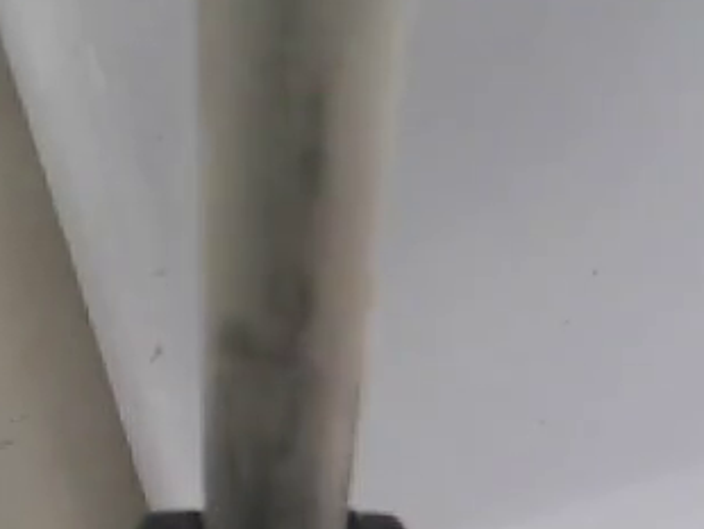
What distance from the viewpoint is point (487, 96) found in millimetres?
257

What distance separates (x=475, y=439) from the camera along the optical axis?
26.9 centimetres

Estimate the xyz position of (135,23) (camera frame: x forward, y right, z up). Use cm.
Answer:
(24.0, -4.7, 5.2)

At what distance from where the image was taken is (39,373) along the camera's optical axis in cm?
24.8

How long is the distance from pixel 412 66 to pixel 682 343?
94 mm

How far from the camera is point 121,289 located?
246mm

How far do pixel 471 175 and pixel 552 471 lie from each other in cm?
7.5

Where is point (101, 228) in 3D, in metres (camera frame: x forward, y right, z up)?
(0.243, -0.055, 0.008)

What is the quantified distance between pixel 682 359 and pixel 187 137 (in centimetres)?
13.0

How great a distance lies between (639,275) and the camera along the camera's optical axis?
27.1 cm

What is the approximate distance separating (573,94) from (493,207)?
3.1 cm

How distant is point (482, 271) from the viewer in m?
0.263

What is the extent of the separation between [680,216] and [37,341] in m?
0.152

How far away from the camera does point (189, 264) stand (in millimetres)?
250

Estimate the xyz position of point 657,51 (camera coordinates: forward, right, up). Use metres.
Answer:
(0.263, 0.069, 0.048)

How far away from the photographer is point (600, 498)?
0.911ft

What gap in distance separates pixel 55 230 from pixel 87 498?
63mm

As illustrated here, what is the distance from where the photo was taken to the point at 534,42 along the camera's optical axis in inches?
10.11
